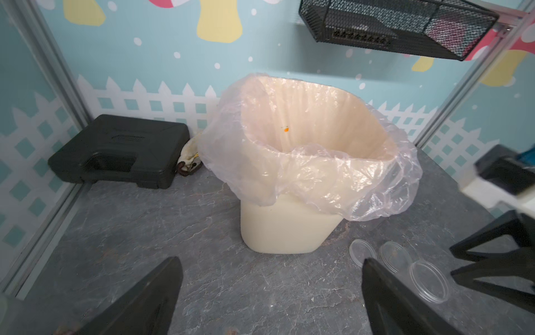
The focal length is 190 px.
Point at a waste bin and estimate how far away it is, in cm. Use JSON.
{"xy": [315, 161], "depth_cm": 18.4}
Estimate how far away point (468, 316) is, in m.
0.362
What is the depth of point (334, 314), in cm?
32.8
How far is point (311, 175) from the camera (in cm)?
18.7
